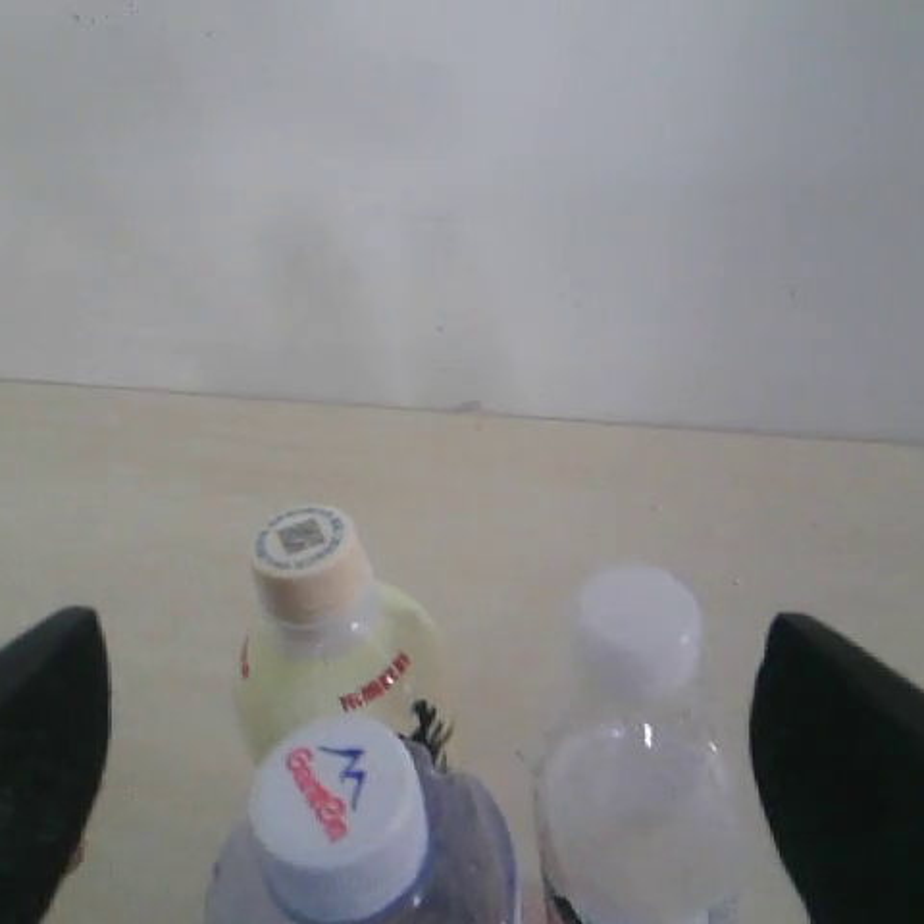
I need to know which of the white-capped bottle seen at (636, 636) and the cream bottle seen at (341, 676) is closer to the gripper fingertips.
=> the white-capped bottle
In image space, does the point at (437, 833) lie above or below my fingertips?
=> below
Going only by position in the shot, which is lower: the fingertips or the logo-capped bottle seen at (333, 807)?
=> the logo-capped bottle seen at (333, 807)
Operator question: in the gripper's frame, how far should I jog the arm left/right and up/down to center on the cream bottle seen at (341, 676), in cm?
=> 2.6 centimeters left, 8.4 centimeters down
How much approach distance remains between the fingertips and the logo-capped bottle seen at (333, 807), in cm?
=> 3.7 centimeters
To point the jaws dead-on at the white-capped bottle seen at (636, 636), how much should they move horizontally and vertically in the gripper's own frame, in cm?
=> 4.8 centimeters right, 5.7 centimeters down
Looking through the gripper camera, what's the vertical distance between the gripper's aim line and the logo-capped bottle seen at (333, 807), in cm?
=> 5.4 centimeters down
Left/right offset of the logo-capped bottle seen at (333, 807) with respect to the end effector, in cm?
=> 1.9 centimeters left
